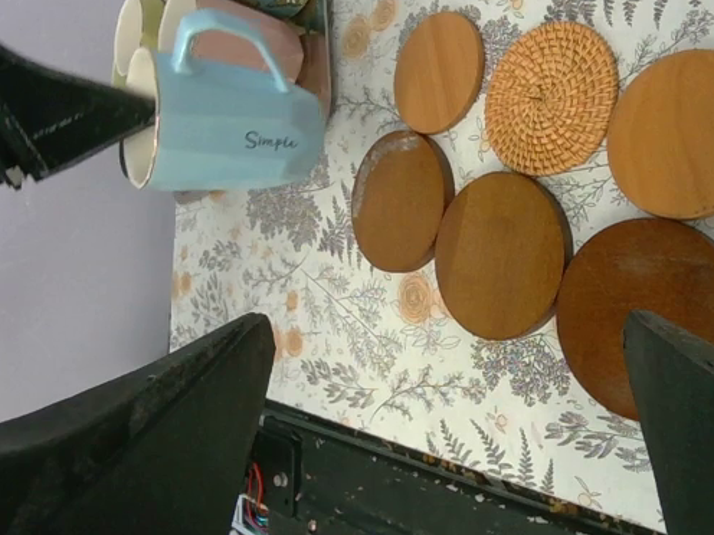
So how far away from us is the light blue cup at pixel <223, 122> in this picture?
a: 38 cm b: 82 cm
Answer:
a: 38 cm
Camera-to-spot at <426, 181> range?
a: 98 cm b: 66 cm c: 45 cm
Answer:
c: 45 cm
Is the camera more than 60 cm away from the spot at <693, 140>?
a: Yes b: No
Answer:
b: No
